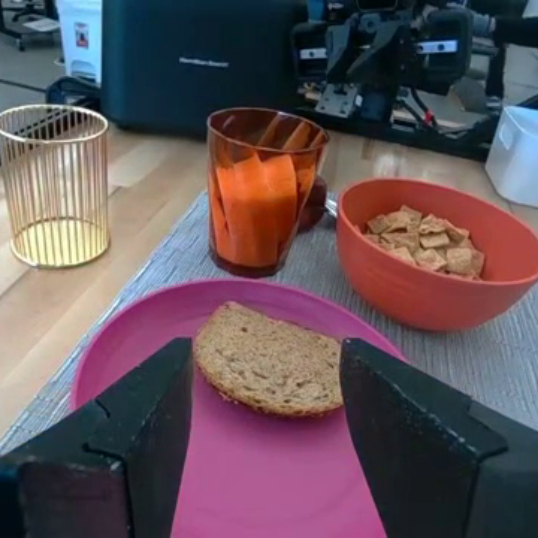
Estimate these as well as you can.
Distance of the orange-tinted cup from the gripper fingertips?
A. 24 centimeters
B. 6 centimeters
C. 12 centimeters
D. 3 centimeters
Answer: A. 24 centimeters
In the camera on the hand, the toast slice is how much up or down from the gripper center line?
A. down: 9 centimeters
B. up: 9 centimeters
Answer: A. down: 9 centimeters
